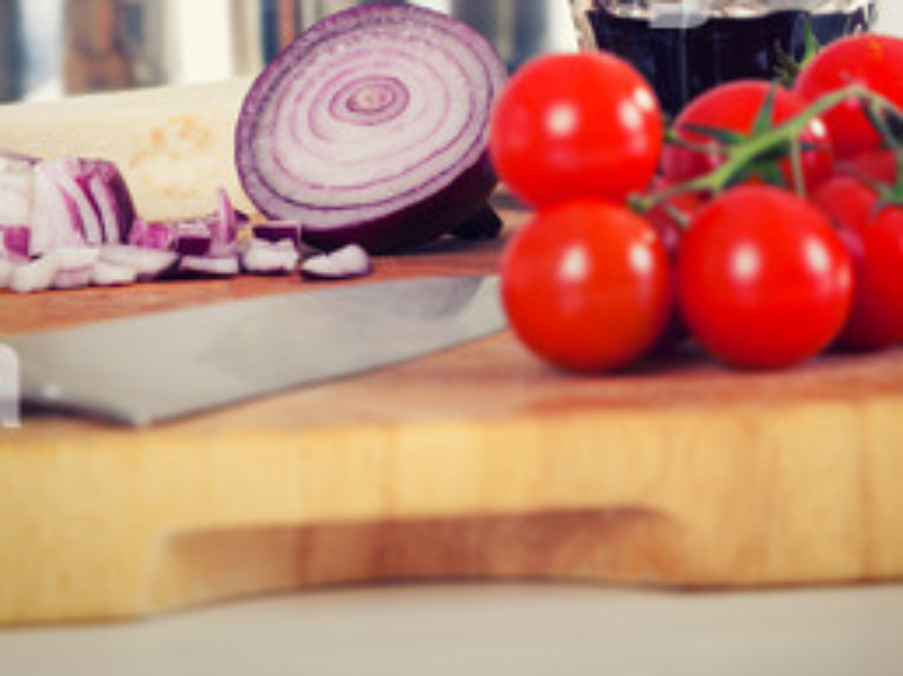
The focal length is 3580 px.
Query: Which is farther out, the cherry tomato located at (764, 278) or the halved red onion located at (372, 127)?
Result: the halved red onion
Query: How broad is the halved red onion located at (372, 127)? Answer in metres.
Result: ~0.07 metres
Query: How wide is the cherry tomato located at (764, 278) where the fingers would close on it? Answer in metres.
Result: ~0.04 metres
